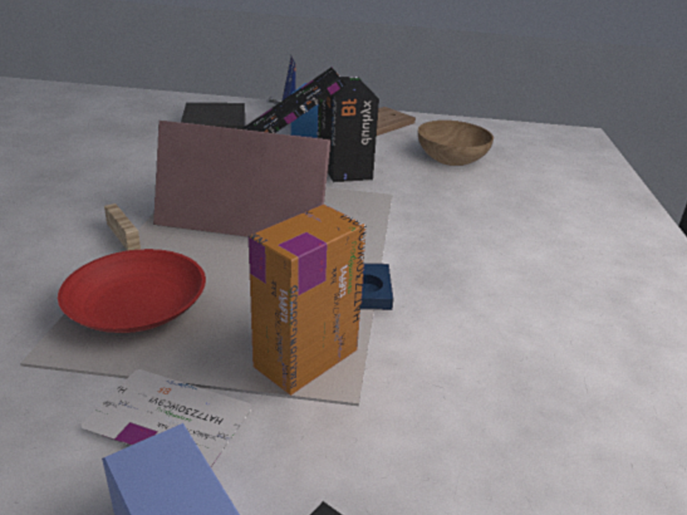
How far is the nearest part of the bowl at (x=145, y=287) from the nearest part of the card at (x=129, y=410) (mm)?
28
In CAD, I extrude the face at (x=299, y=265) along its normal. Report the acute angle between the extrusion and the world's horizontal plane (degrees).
1
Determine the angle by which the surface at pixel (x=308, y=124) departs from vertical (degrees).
0
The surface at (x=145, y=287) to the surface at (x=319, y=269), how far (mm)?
186
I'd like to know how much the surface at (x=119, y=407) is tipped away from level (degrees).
0
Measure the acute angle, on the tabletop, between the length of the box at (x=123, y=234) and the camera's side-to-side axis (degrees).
55
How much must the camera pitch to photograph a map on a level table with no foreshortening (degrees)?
58
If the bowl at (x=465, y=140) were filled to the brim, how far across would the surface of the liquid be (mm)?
90
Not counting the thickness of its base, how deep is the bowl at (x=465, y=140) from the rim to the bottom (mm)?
29
